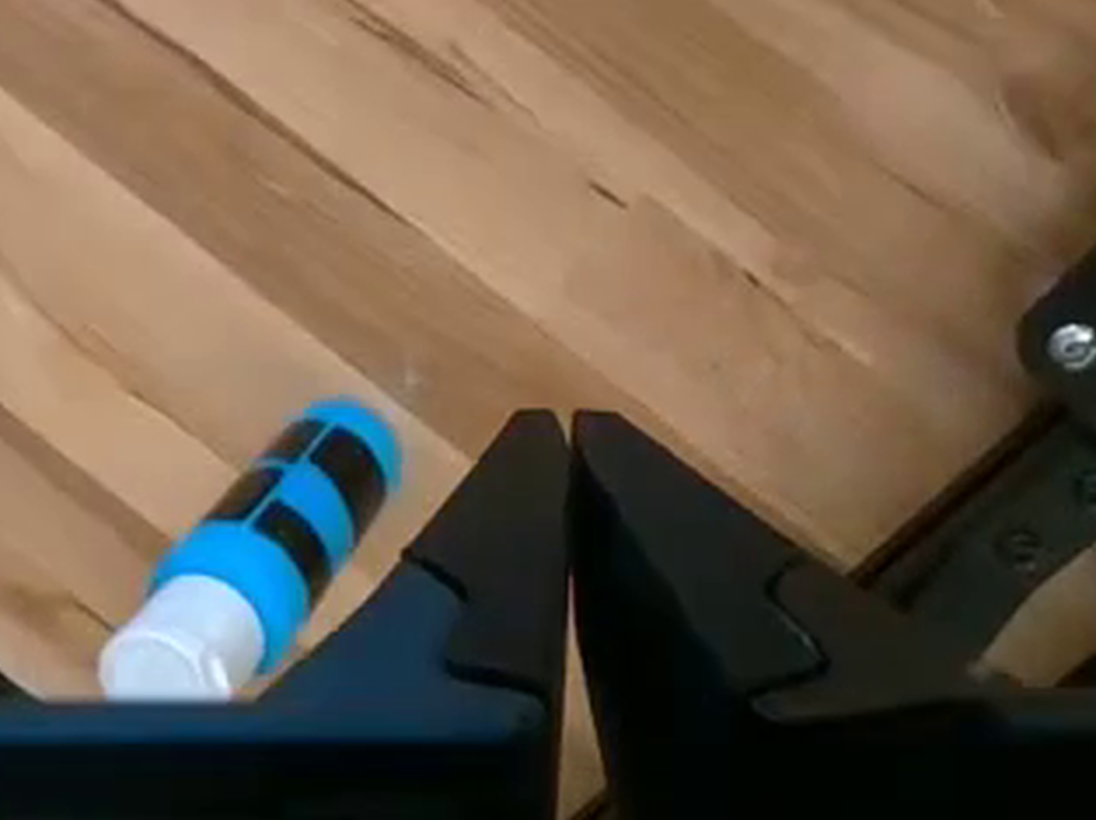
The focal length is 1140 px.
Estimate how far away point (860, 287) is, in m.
0.258
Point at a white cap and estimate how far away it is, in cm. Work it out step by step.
Pixel: (183, 654)
Edges: (109, 638), (263, 638)
Apparent span = 263 - 109 = 154 px
True span: about 3.0 cm
Distance from the camera = focal length * true span / apparent span = 1140 * 3.0 / 154 = 22.2 cm
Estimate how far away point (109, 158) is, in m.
0.302
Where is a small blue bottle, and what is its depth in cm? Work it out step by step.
Pixel: (246, 574)
Edges: (201, 528), (314, 603)
Apparent span = sqrt((314 - 201)^2 + (603 - 528)^2) = 136 px
True span: about 3.0 cm
Distance from the camera = focal length * true span / apparent span = 1140 * 3.0 / 136 = 25.1 cm
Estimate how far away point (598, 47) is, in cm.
25.6
